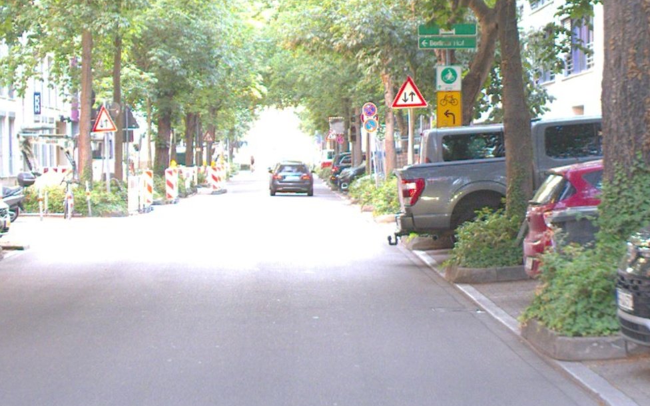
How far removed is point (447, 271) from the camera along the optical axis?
100 feet

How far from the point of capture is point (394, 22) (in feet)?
167

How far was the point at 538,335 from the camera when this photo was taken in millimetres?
20014

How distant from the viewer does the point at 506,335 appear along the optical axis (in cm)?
1997

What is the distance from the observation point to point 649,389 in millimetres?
15036

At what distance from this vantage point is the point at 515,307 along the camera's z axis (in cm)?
2390

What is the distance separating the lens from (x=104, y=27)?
60.5 m
